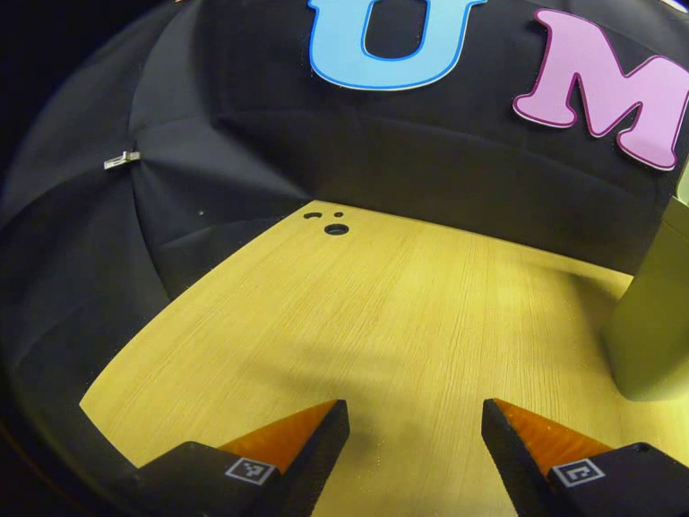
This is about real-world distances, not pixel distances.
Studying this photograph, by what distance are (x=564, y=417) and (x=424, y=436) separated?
181 millimetres

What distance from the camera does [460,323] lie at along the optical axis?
0.385m

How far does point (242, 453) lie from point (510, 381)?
33.2 cm

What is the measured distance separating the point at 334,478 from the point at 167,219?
74.1 centimetres

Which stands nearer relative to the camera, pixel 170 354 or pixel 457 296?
pixel 170 354

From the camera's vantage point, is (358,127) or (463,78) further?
(358,127)

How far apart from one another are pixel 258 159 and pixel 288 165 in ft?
0.286

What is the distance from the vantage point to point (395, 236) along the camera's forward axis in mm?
620

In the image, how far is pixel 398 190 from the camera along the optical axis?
1.964ft

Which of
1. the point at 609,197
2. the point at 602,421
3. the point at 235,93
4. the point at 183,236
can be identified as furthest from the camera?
the point at 183,236

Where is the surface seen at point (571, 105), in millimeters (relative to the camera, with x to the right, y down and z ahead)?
(356, -318, 308)

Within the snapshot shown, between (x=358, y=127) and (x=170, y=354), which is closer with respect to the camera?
(x=170, y=354)

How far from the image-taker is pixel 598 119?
29.3 cm

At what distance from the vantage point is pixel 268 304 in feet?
1.400

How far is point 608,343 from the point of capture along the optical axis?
28.4 centimetres

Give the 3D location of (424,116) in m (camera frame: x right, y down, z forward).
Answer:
(0.129, -0.302, 0.456)

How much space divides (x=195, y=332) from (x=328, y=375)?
20.9 cm

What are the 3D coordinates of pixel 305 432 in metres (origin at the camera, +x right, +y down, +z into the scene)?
(-0.023, 0.087, 0.107)

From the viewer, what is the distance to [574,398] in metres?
0.239

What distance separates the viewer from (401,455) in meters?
0.215

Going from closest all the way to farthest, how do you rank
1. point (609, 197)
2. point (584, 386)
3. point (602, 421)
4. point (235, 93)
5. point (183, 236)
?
1. point (602, 421)
2. point (584, 386)
3. point (609, 197)
4. point (235, 93)
5. point (183, 236)

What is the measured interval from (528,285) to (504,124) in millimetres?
348

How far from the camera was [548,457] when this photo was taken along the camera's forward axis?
0.061 meters
